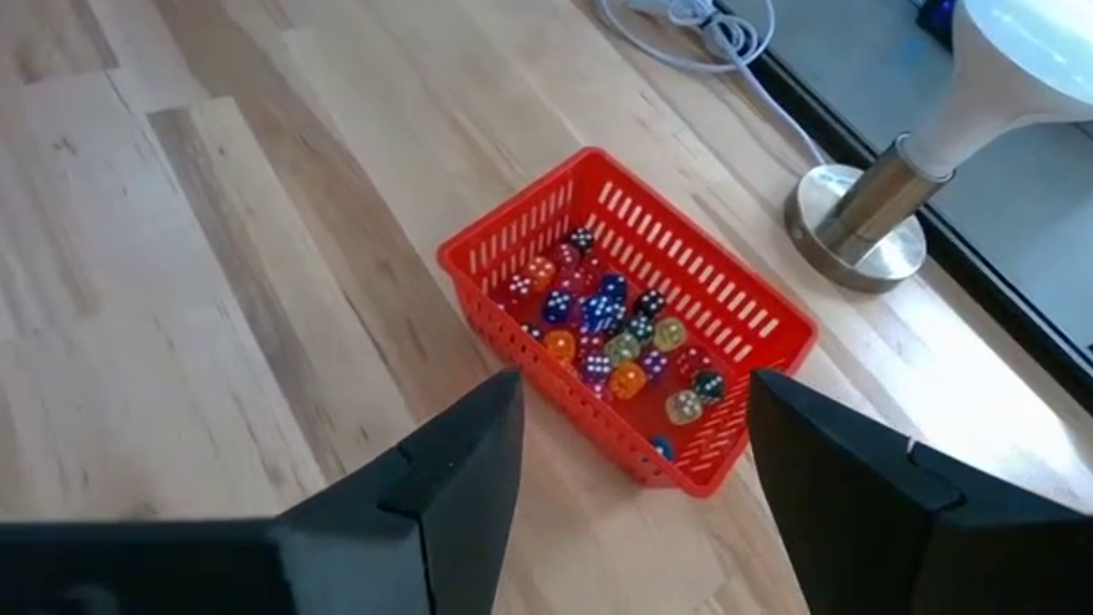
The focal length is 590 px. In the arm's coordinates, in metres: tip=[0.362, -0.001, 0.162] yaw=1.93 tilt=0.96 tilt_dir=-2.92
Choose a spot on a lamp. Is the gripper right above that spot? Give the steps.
Lamp: pixel (1052, 56)
Where the gripper would land: (535, 552)
Gap right in the picture ≈ 0.209 m
Gap up in the picture ≈ 0.194 m
Picture right, in the arm's axes = (cos(yaw), sin(yaw)) = (cos(1.93), sin(1.93)) = (-0.352, 0.936)
Picture up, in the arm's axes = (-sin(yaw), cos(yaw)) = (-0.936, -0.352)
Move = gap right × picture right + gap up × picture up = 0.209 × (-0.352, 0.936) + 0.194 × (-0.936, -0.352) = (-0.255, 0.127) m
New position = tip + move = (0.362, -0.001) + (-0.255, 0.127) = (0.107, 0.126) m
Length of the move = √((-0.255)² + 0.127²) = 0.285 m
Lined up (within 0.02 m)? 0.285 ≥ 0.02, so no
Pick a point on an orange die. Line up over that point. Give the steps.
Orange die: pixel (626, 381)
Where the gripper would land: (535, 552)
Gap right in the picture ≈ 0.040 m
Gap up in the picture ≈ 0.080 m
Picture right, in the arm's axes = (cos(yaw), sin(yaw)) = (cos(1.93), sin(1.93)) = (-0.352, 0.936)
Picture up, in the arm's axes = (-sin(yaw), cos(yaw)) = (-0.936, -0.352)
Move = gap right × picture right + gap up × picture up = 0.040 × (-0.352, 0.936) + 0.080 × (-0.936, -0.352) = (-0.089, 0.009) m
New position = tip + move = (0.362, -0.001) + (-0.089, 0.009) = (0.273, 0.008) m
Length of the move = √((-0.089)² + 0.009²) = 0.089 m
Lined up before moving (within 0.02 m)? 0.089 ≥ 0.02, so no
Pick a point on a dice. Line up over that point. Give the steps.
Dice: pixel (652, 300)
Where the gripper would land: (535, 552)
Gap right in the picture ≈ 0.054 m
Gap up in the picture ≈ 0.126 m
Picture right, in the arm's axes = (cos(yaw), sin(yaw)) = (cos(1.93), sin(1.93)) = (-0.352, 0.936)
Picture up, in the arm's axes = (-sin(yaw), cos(yaw)) = (-0.936, -0.352)
Move = gap right × picture right + gap up × picture up = 0.054 × (-0.352, 0.936) + 0.126 × (-0.936, -0.352) = (-0.137, 0.006) m
New position = tip + move = (0.362, -0.001) + (-0.137, 0.006) = (0.225, 0.005) m
Length of the move = √((-0.137)² + 0.006²) = 0.137 m
Lined up before moving (within 0.02 m)? 0.137 ≥ 0.02, so no
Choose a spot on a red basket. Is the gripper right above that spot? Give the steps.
Red basket: pixel (754, 334)
Where the gripper would land: (535, 552)
Gap right in the picture ≈ 0.106 m
Gap up in the picture ≈ 0.106 m
Picture right, in the arm's axes = (cos(yaw), sin(yaw)) = (cos(1.93), sin(1.93)) = (-0.352, 0.936)
Picture up, in the arm's axes = (-sin(yaw), cos(yaw)) = (-0.936, -0.352)
Move = gap right × picture right + gap up × picture up = 0.106 × (-0.352, 0.936) + 0.106 × (-0.936, -0.352) = (-0.137, 0.062) m
New position = tip + move = (0.362, -0.001) + (-0.137, 0.062) = (0.225, 0.061) m
Length of the move = √((-0.137)² + 0.062²) = 0.150 m
Lined up (within 0.02 m)? 0.150 ≥ 0.02, so no
